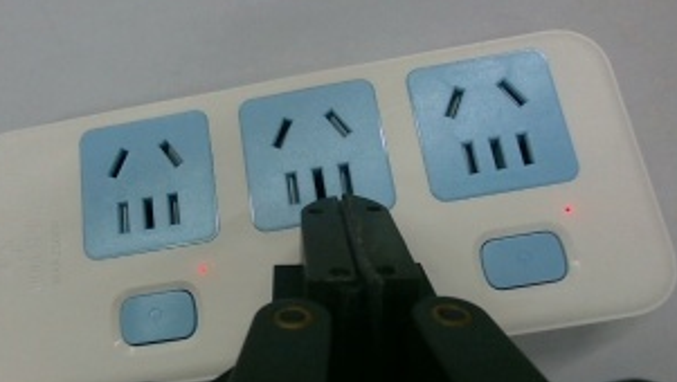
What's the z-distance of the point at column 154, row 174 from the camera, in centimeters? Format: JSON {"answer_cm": 11.8}
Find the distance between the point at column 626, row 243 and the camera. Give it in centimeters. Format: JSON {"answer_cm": 11.2}
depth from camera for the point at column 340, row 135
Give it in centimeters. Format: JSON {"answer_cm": 11.9}
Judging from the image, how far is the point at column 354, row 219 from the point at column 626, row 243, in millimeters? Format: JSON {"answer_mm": 65}
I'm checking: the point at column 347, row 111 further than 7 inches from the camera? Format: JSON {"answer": false}
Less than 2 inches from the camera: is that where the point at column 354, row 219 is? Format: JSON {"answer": false}
